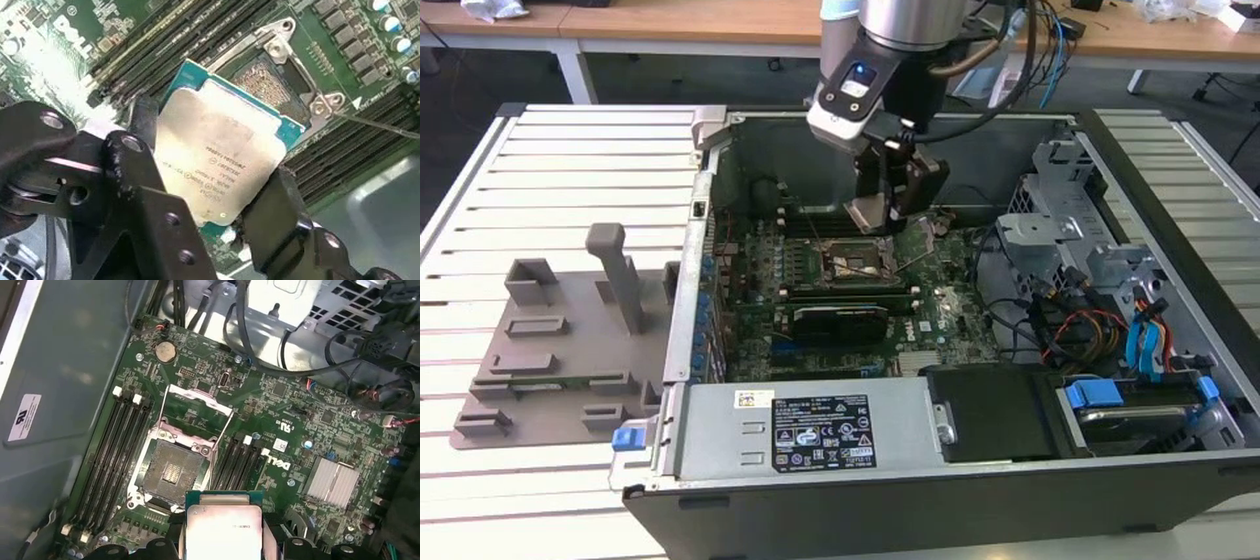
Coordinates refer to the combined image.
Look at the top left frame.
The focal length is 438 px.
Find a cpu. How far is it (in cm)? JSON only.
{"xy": [214, 161], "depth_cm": 14.2}
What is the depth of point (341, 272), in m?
0.108
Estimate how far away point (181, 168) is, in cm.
14.4
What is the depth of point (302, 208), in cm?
13.2
